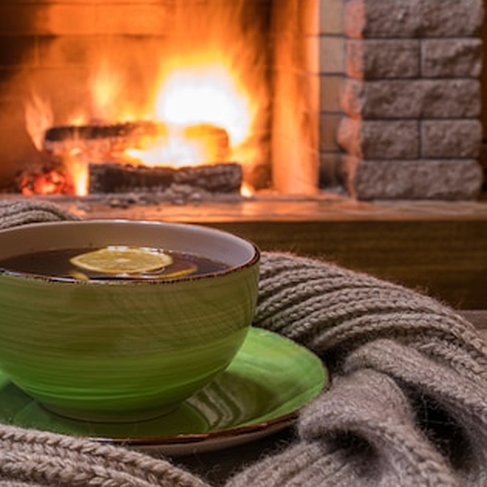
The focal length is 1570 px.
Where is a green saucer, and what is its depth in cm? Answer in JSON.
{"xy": [173, 433], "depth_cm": 64.2}
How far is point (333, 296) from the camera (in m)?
0.70
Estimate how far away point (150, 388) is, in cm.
63.9
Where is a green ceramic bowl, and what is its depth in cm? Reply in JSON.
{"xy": [110, 317], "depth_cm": 63.2}
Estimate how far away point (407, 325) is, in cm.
67.6
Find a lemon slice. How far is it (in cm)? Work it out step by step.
Pixel: (122, 260)
Edge pixels: (70, 260), (170, 258)
Size in the image = √((170 - 70)² + (260 - 258)²) = 100 px
Real size ≈ 4.3 cm
Depth = focal length · real size / size in the image = 1570 · 4.3 / 100 = 67.5 cm
